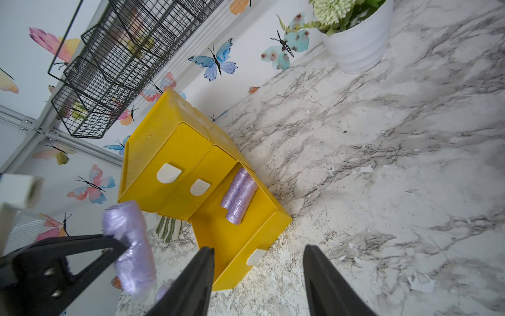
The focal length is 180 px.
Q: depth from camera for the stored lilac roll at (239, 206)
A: About 40 centimetres.
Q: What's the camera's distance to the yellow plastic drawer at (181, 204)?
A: I'd say 38 centimetres.
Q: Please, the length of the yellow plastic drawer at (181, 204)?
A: close to 18 centimetres
